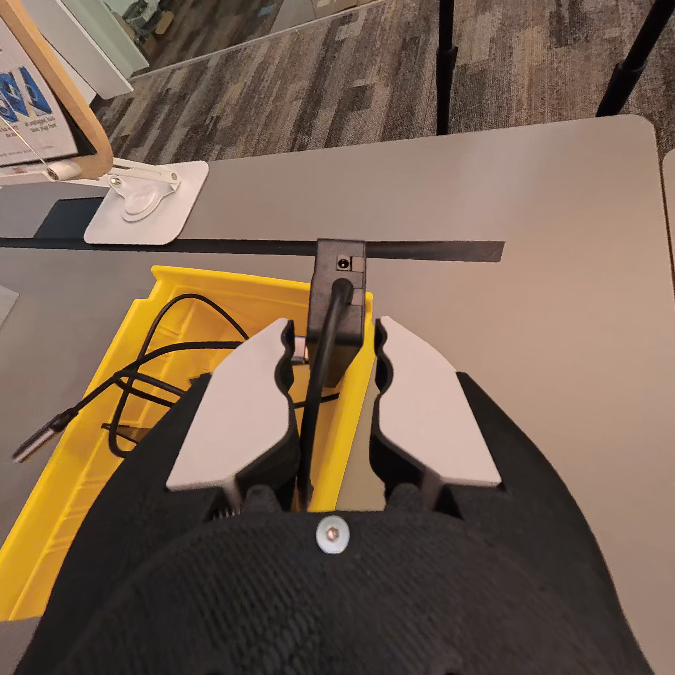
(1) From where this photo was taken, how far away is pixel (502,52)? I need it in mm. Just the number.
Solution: 1350
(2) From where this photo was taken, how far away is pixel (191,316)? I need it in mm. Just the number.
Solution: 294
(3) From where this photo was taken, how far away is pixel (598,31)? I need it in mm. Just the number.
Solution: 1223
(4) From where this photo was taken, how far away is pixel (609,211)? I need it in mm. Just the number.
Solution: 261
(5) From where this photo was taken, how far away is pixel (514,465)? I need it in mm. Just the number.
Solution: 66
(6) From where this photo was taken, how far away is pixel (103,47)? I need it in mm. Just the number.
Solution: 2479
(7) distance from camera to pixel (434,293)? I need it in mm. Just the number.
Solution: 282
